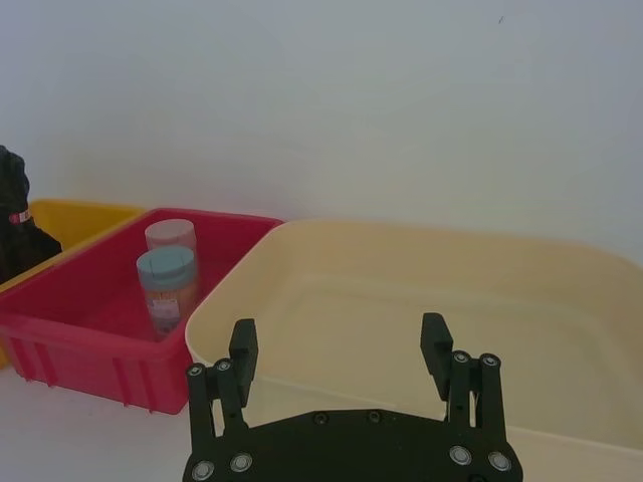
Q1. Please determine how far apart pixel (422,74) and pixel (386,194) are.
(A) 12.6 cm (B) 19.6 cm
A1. A

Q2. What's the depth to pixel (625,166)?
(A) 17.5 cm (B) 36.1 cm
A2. B

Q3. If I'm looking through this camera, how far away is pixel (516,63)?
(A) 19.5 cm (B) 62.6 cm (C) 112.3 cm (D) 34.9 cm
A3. D

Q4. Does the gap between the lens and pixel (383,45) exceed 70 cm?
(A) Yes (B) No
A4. B

